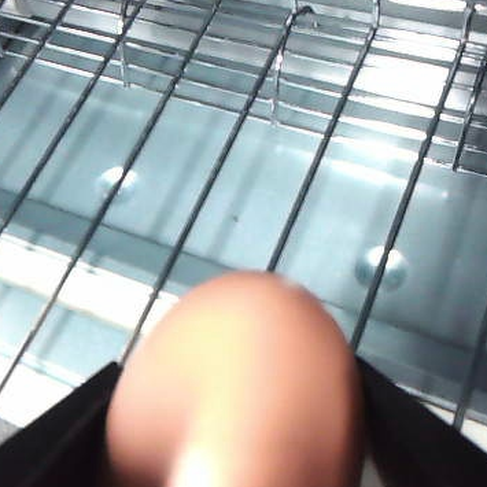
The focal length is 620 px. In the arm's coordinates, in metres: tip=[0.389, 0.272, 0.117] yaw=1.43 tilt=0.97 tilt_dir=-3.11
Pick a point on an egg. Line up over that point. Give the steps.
Egg: at (236, 425)
Spot straight below the gripper: (238, 379)
Error right in the image ≈ 0.008 m
Error up in the image ≈ -0.018 m
Image right, in the arm's axes = (cos(yaw), sin(yaw)) = (cos(1.43), sin(1.43)) = (0.140, 0.990)
Image up, in the arm's axes = (-sin(yaw), cos(yaw)) = (-0.990, 0.140)
Move = error right × image right + error up × image up = 0.008 × (0.140, 0.990) + (-0.018) × (-0.990, 0.140) = (0.019, 0.005) m
Target = tip + move = (0.389, 0.272) + (0.019, 0.005) = (0.408, 0.277) m
Length of the move = √(0.019² + 0.005²) = 0.01965 m
Already lined up (within 0.02 m)? 0.01965 < 0.02, so yes
